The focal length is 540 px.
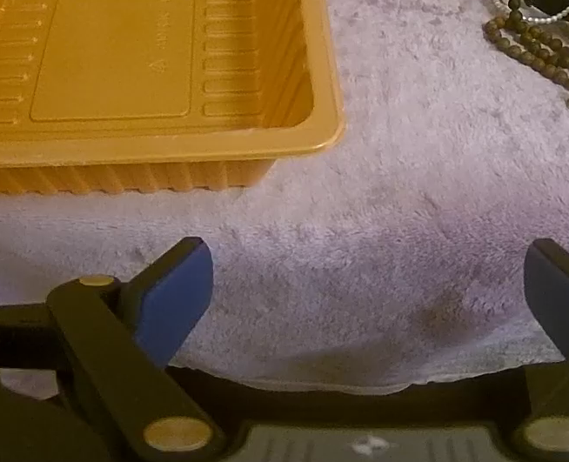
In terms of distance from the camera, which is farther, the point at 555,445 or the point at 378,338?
the point at 378,338

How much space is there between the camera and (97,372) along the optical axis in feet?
0.241

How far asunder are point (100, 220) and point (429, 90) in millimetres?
174

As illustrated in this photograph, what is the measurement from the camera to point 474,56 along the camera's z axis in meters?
0.300

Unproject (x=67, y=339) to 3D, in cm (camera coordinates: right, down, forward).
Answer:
(-3.2, 1.7, 8.1)

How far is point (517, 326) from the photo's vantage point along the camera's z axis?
24.3 centimetres

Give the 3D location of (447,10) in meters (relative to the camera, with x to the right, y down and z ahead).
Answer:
(0.096, -0.130, 0.319)

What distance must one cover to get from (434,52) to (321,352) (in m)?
0.175

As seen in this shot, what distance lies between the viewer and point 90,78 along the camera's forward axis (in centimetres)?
28.7

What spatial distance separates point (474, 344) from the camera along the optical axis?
0.241 metres

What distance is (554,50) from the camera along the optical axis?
0.991ft

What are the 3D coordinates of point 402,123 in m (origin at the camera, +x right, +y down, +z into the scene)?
(0.057, -0.052, 0.276)

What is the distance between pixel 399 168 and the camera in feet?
0.865

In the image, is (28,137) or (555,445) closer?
(555,445)

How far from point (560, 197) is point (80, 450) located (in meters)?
0.253

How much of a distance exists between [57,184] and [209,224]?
2.70 inches

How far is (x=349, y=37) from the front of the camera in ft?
0.992

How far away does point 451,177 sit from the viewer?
0.860 ft

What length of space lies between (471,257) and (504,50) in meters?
0.135

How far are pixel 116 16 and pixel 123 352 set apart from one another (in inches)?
10.80
